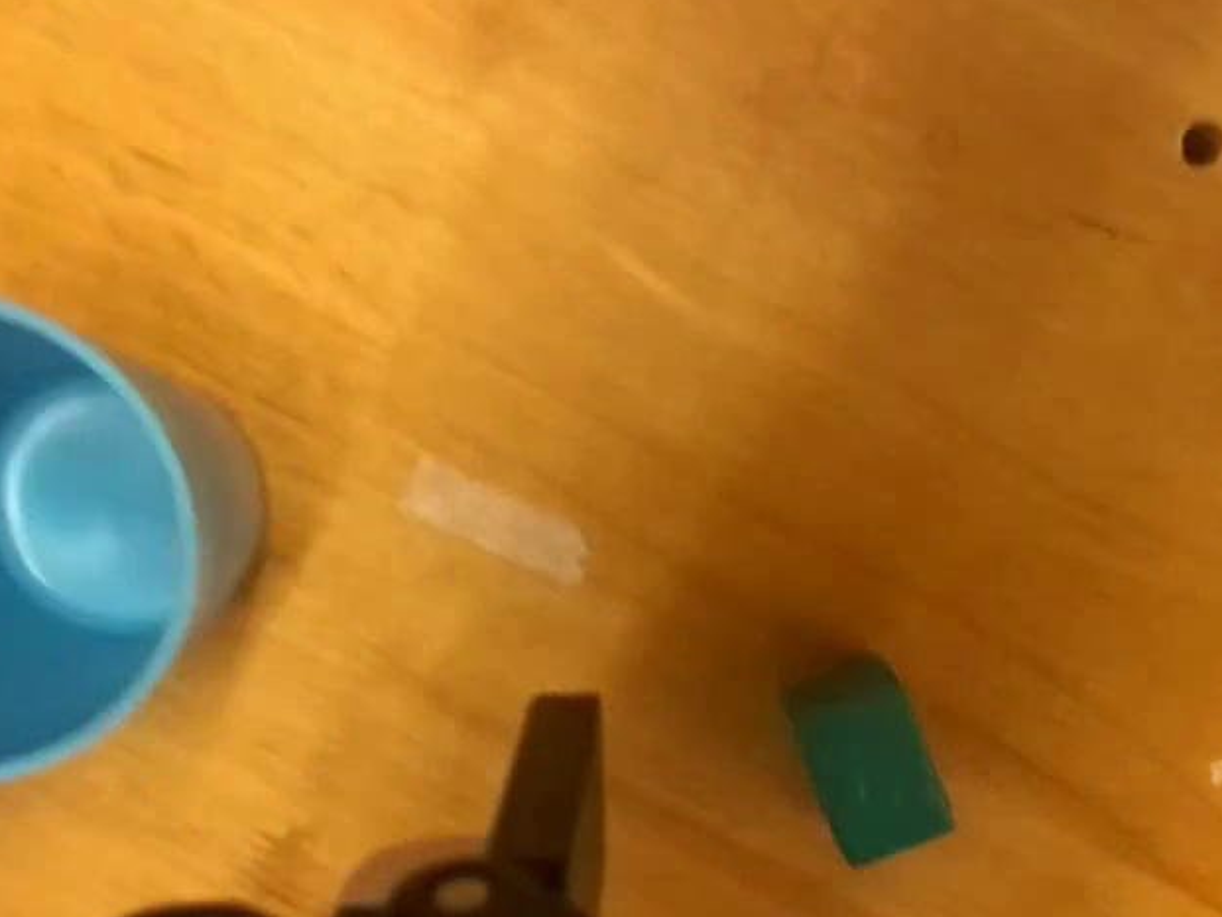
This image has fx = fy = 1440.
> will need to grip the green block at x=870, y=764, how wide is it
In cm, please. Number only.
2.4
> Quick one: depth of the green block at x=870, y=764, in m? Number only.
0.274
